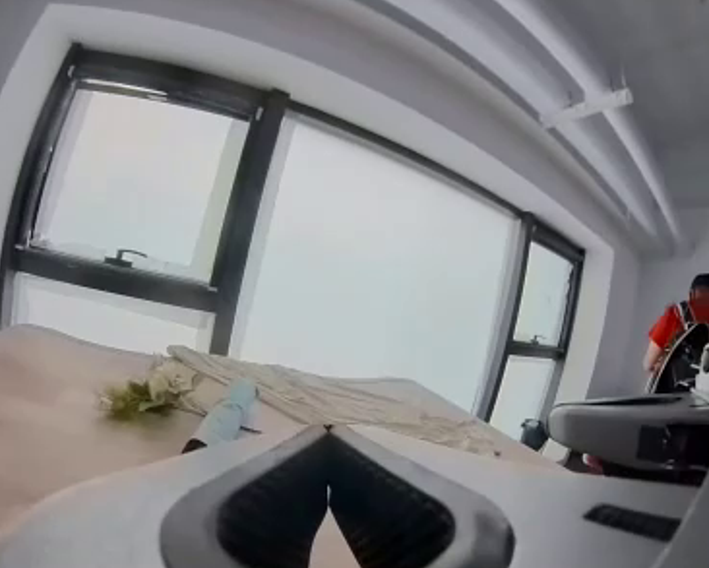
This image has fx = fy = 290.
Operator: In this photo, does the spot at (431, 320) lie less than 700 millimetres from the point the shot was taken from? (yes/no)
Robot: No
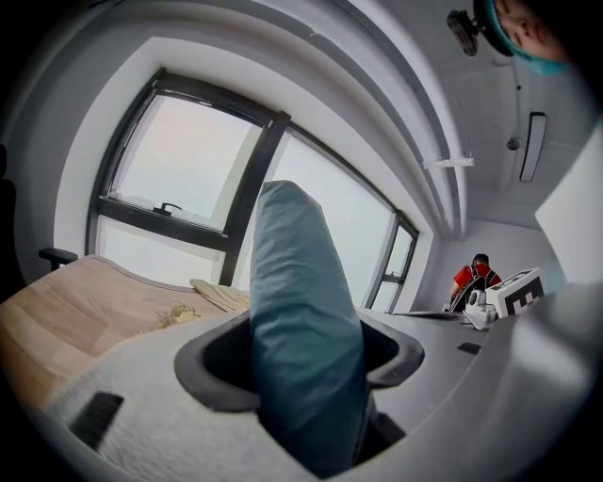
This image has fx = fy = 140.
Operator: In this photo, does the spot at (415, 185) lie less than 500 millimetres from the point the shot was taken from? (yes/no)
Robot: No
